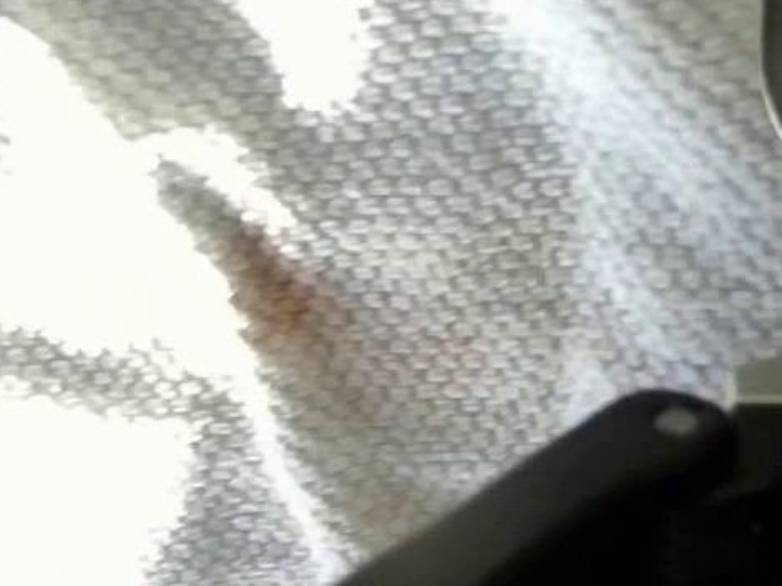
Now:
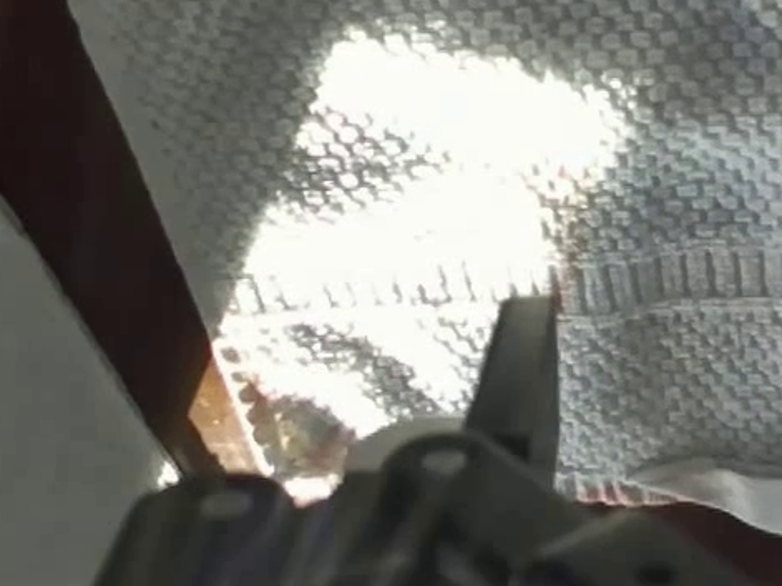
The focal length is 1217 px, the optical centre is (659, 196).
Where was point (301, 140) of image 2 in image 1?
out of view
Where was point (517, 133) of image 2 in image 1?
[69, 472]
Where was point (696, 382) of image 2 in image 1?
out of view
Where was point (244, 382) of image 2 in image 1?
out of view
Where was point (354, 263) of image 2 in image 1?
out of view
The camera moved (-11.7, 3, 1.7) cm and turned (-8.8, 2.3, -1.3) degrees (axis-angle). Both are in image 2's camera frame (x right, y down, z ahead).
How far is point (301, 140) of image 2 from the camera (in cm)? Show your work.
In image 1: out of view, so can't triangulate
Depth by eye ~ 27.1 cm
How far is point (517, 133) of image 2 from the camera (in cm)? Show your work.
In image 1: (69, 472)
Lens distortion: small
With the camera's turn undone = (69, 472) rotated by (8.8, -2.3, 1.3) degrees = (17, 270)
Parallax in x = 17 - 517 = -500 px
Pixels from centre = 17 - 659 = -642 px
Depth = (focal length * move right - pixels from centre * move ahead) / parallax = (1217 * (-11.7) - (-642) * 1.7) / (-500) = (-14238.9 - (-1091.4)) / (-500) = -13147.5 / (-500) = 26.3 cm
